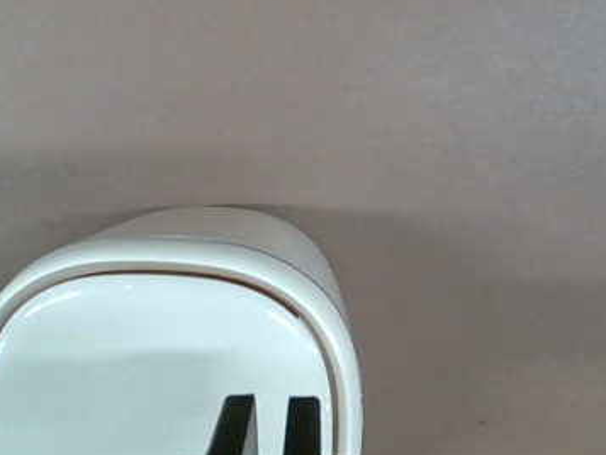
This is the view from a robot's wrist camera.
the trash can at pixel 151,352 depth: 21 cm
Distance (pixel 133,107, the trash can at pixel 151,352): 16 cm
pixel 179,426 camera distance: 21 cm
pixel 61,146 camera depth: 34 cm
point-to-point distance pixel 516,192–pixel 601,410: 13 cm
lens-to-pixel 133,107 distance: 33 cm
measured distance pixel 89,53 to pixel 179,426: 20 cm
